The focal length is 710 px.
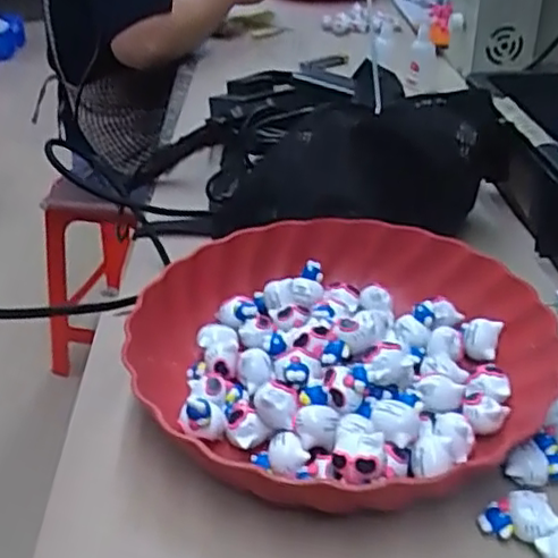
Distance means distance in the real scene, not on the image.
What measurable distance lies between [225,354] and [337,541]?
0.132 metres

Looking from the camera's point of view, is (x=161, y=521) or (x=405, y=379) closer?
(x=161, y=521)

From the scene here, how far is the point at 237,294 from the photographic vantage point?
0.485 meters

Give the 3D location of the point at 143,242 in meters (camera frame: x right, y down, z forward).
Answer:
(-0.114, -0.031, 0.594)

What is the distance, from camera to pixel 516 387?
0.415 meters

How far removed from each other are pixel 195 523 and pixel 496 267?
251 millimetres

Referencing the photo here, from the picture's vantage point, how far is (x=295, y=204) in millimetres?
562

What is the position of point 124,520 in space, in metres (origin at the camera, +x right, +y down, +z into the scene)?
(-0.078, 0.122, 0.361)

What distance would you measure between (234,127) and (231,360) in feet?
1.257

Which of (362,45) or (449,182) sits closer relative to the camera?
(449,182)

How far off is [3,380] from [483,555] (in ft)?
5.604

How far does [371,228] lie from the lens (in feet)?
1.707

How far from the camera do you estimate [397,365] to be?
0.396 m

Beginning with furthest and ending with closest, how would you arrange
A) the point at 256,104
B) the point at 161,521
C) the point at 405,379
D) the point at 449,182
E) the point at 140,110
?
1. the point at 140,110
2. the point at 256,104
3. the point at 449,182
4. the point at 405,379
5. the point at 161,521

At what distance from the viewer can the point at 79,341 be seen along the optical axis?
1603 millimetres

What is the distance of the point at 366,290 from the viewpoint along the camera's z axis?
0.487 metres

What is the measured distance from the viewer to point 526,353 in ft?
1.397

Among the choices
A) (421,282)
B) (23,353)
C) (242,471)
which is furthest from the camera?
(23,353)

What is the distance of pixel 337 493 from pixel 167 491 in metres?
0.104

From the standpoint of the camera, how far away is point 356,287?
1.617ft

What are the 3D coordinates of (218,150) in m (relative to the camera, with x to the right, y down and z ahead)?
(-0.069, -0.146, 0.798)

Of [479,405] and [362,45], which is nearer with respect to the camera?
[479,405]

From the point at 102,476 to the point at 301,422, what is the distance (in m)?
0.113
